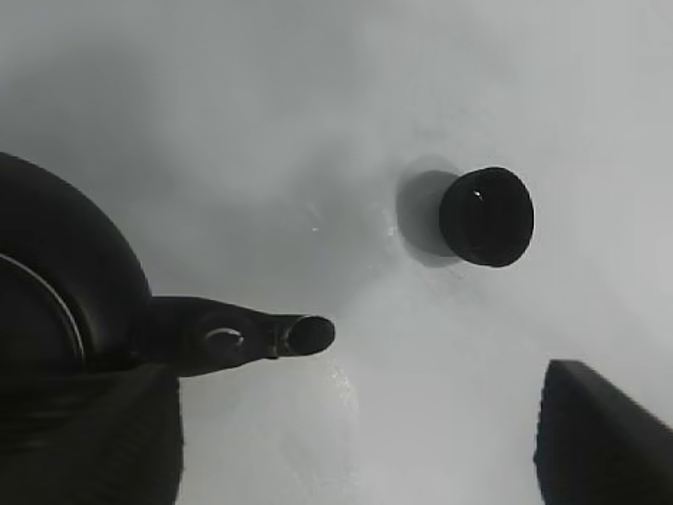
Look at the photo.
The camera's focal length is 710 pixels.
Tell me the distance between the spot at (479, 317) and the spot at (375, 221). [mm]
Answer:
About 84 millimeters.
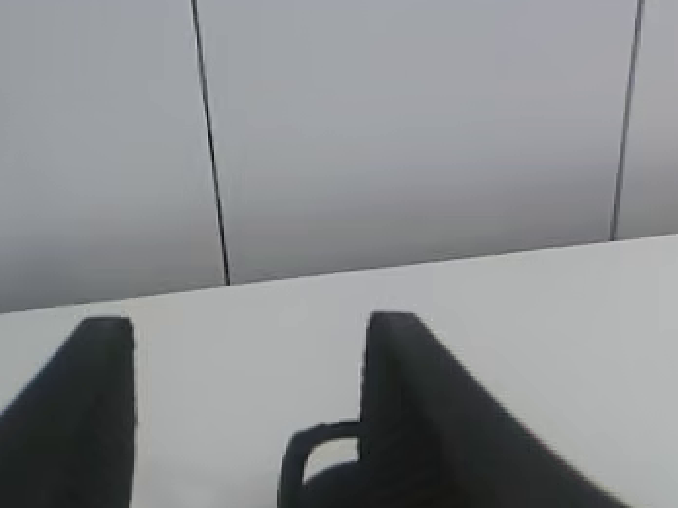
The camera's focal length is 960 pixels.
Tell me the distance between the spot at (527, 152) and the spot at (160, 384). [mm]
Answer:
About 337 millimeters.
